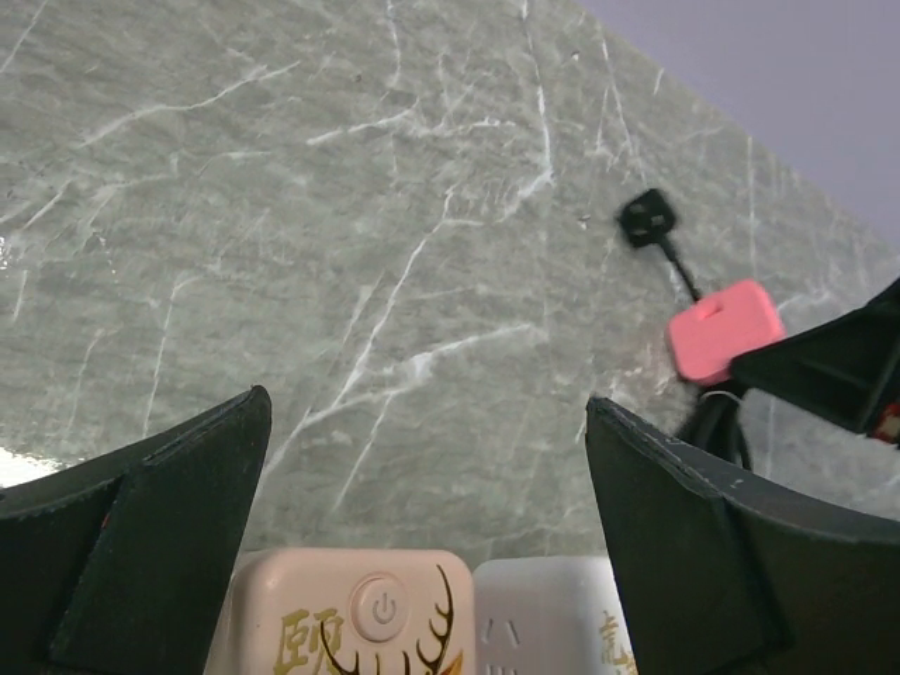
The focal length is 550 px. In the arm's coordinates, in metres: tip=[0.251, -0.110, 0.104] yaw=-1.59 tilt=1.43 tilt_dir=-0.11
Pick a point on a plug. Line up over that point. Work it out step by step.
Plug: pixel (647, 218)
Spot straight below the gripper: (304, 481)
Error right in the image ≈ 0.221 m
Error up in the image ≈ 0.224 m
Image right, in the arm's axes = (cos(yaw), sin(yaw)) = (cos(-1.59), sin(-1.59)) = (-0.019, -1.000)
Image up, in the arm's axes = (-sin(yaw), cos(yaw)) = (1.000, -0.019)
Move = error right × image right + error up × image up = 0.221 × (-0.019, -1.000) + 0.224 × (1.000, -0.019) = (0.220, -0.225) m
New position = tip + move = (0.251, -0.110) + (0.220, -0.225) = (0.471, -0.335) m
Length of the move = √(0.220² + (-0.225)²) = 0.315 m
Lined up already (within 0.02 m)? 0.315 ≥ 0.02, so no
